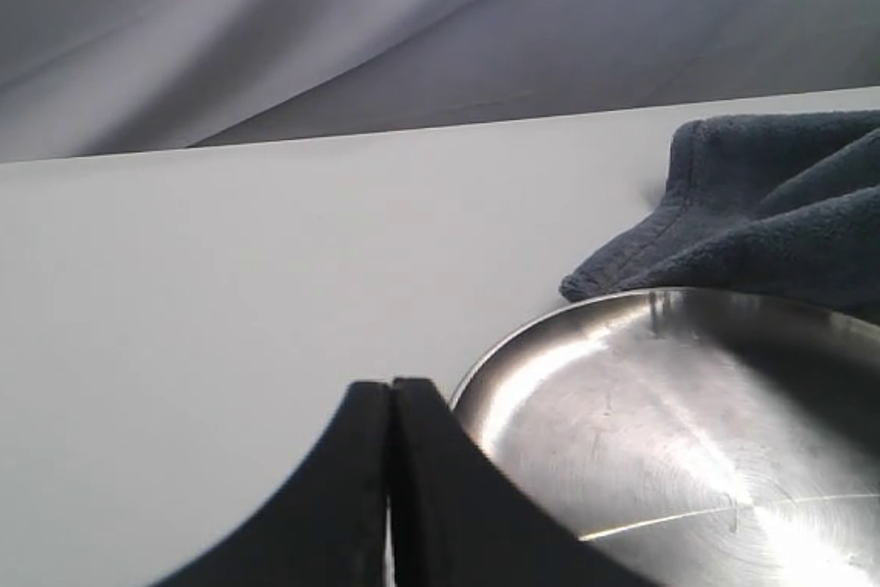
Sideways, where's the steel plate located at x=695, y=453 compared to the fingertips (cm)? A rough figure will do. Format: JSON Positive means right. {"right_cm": 13}
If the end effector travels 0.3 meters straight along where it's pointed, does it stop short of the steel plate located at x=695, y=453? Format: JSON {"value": false}
